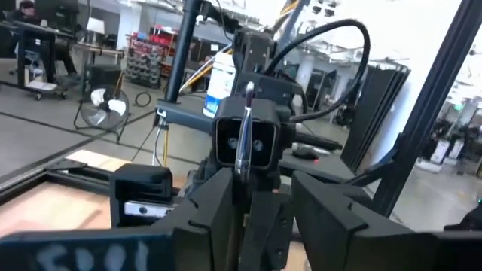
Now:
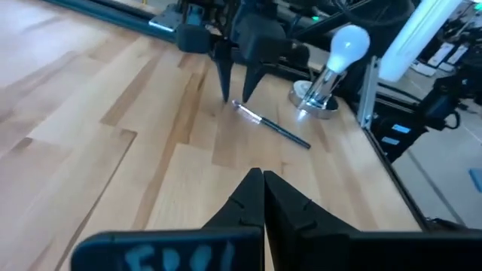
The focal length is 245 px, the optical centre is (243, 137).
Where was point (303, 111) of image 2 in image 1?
out of view
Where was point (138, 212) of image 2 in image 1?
out of view
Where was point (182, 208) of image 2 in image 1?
out of view
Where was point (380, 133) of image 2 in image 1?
out of view
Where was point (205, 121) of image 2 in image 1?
out of view
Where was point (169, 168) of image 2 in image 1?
out of view
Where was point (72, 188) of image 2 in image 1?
out of view
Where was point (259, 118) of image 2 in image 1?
out of view
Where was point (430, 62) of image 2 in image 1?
[432, 159]
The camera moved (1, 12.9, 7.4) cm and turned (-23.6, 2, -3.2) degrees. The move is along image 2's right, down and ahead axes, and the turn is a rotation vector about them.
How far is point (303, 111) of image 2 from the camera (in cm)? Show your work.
Match in image 1: out of view, so can't triangulate
Depth ≈ 43.8 cm
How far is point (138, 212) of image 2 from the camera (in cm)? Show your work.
Match in image 1: out of view, so can't triangulate
Depth ≈ 20.3 cm
